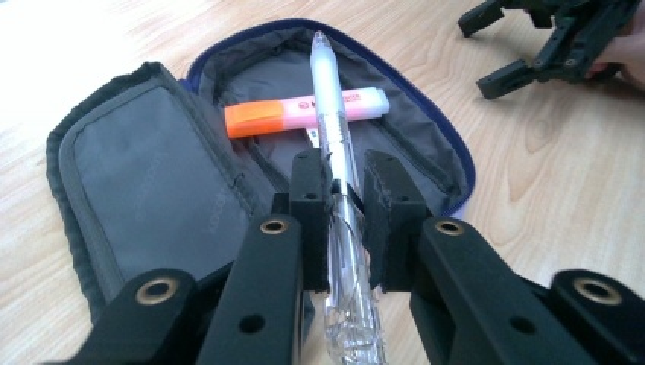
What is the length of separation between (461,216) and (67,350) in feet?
0.820

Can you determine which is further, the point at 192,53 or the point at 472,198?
the point at 192,53

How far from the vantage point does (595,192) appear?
255 mm

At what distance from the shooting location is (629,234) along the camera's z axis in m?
0.237

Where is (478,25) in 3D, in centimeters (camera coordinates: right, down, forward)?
(16.2, -16.4, 34.1)

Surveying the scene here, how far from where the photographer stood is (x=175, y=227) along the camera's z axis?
189mm

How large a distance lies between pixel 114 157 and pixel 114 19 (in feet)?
0.671

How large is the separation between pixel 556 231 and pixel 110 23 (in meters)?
0.433

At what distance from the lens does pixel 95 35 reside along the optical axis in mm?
314

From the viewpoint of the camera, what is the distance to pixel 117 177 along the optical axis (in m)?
0.205

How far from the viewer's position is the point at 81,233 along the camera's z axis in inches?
7.68

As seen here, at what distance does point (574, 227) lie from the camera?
9.34 inches

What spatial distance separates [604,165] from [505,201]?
105 millimetres

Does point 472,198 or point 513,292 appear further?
point 472,198

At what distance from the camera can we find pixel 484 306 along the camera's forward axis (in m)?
0.054

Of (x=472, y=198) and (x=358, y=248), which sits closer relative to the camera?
(x=358, y=248)

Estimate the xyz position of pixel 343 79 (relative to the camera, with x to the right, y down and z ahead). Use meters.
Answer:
(0.017, -0.087, 0.280)
